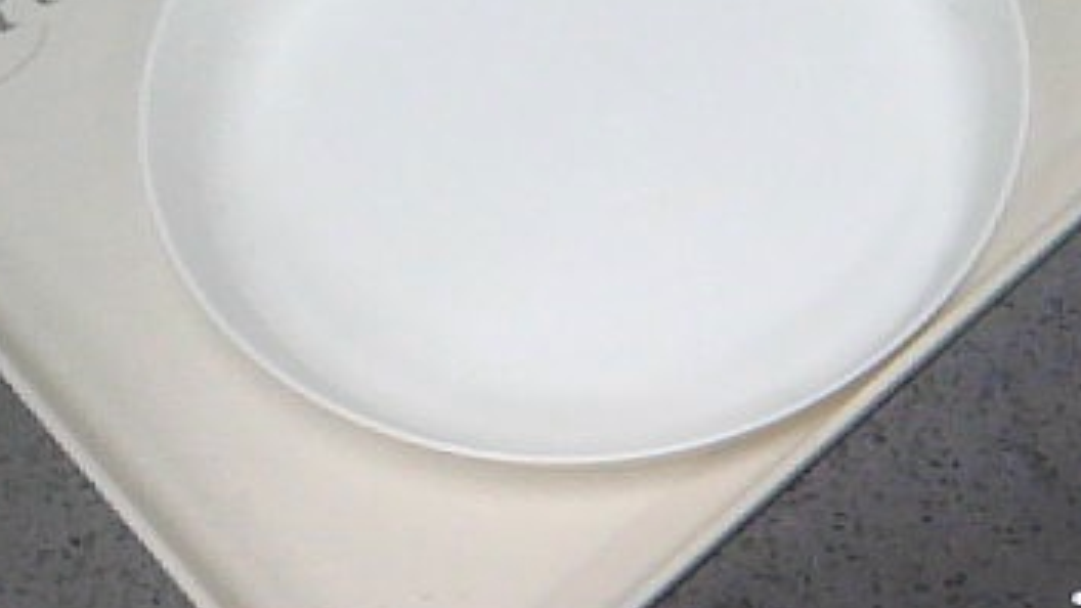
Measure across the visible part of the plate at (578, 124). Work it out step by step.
Physical span: about 18.3 cm
Edges: (142, 128), (1024, 128)
Span in pixels = 1024 - 142 = 882 px
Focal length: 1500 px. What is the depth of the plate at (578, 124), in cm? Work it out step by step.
Depth = focal length * physical span / span in pixels = 1500 * 18.3 / 882 = 31.1 cm
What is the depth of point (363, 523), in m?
0.295
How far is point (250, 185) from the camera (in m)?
0.325
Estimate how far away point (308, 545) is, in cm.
29.4
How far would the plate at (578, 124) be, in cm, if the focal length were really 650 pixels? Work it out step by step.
Depth = focal length * physical span / span in pixels = 650 * 18.3 / 882 = 13.5 cm
